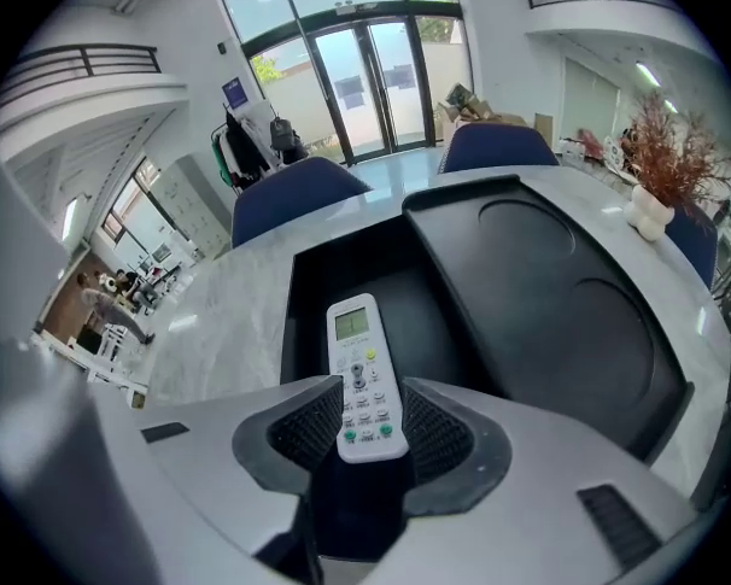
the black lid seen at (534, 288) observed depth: 8 centimetres.
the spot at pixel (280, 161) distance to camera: 214 centimetres.
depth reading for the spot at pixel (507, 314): 8 centimetres.
